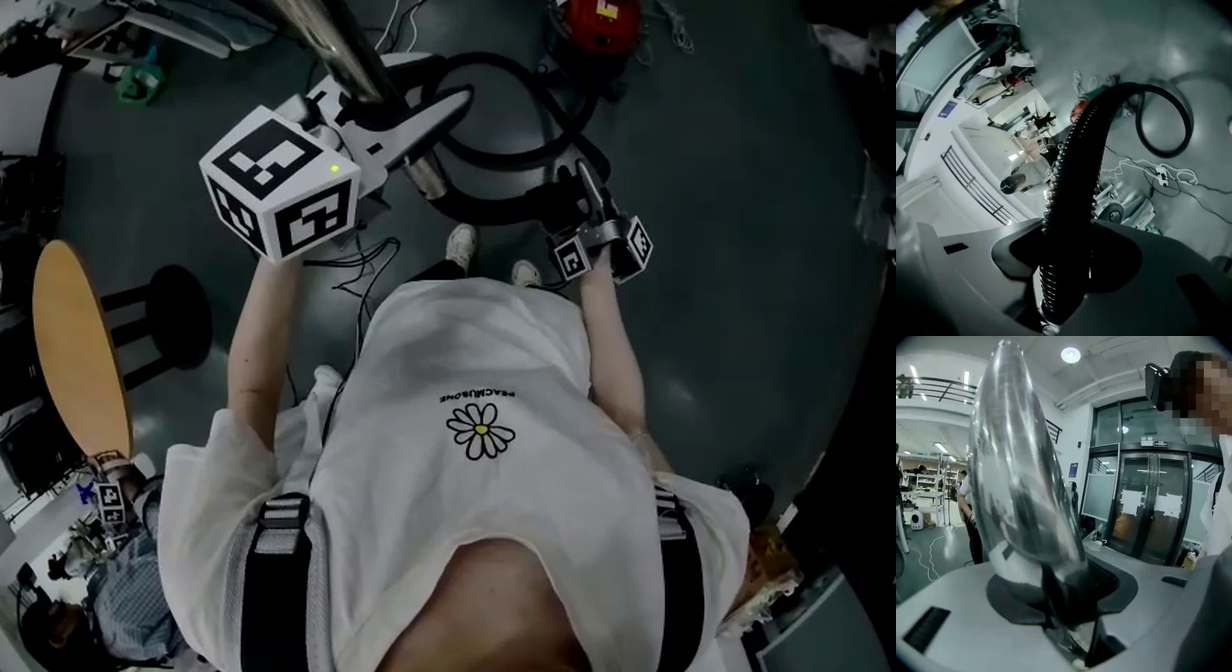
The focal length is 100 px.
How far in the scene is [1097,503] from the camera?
2.805 metres

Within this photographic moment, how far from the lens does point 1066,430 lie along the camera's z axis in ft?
10.523

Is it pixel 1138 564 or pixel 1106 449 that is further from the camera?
pixel 1106 449

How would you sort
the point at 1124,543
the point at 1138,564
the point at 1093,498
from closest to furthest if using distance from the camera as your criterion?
1. the point at 1138,564
2. the point at 1124,543
3. the point at 1093,498

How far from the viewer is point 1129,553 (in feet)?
6.796

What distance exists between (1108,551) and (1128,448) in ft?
8.674

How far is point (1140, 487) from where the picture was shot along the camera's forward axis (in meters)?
1.972

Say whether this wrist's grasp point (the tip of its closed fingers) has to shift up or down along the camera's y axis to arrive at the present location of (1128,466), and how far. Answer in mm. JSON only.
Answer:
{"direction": "up", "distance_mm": 994}

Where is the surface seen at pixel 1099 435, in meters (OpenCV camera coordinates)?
(1.189, -2.267, 2.802)

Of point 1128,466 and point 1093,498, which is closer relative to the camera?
point 1128,466

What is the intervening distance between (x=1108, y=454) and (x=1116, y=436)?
0.622 metres

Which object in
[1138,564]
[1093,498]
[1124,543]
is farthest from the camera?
[1093,498]

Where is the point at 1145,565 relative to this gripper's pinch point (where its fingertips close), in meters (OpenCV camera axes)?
(1.796, 1.323, 1.547)

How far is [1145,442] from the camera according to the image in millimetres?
1724

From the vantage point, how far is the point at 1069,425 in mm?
3115

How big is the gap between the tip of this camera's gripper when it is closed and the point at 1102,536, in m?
2.974

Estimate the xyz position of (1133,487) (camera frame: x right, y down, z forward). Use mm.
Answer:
(1656, -395, 2092)

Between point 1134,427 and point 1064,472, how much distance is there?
2.506 meters

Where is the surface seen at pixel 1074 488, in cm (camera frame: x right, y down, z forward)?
(29.0, -41.4, 263.5)

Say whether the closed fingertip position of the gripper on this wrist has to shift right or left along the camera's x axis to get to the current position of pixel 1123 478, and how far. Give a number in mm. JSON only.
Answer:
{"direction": "right", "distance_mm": 1491}

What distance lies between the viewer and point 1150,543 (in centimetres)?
176.6

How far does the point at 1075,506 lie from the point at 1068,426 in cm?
302.0

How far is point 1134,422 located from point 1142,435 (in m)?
0.525

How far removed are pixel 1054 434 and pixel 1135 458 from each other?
2.862 m

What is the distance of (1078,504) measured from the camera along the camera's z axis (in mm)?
2997

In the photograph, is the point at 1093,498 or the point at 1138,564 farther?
the point at 1093,498

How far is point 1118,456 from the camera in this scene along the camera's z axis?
2254mm
